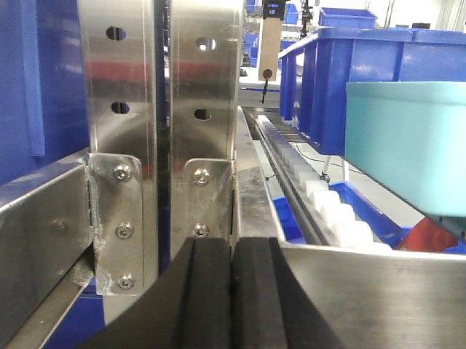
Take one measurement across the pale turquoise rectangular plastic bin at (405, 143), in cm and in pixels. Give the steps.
True size ≈ 10.8 cm
Edge pixels: (405, 82), (405, 199)
Size in the image = 199 - 82 = 117 px
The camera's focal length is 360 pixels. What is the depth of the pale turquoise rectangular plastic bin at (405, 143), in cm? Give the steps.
Depth = focal length · true size / size in the image = 360 · 10.8 / 117 = 33.2 cm
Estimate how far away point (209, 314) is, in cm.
7.6
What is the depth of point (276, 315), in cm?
7.2
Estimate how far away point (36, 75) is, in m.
0.276
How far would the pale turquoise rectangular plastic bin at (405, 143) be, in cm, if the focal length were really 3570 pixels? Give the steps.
Depth = focal length · true size / size in the image = 3570 · 10.8 / 117 = 329.5 cm
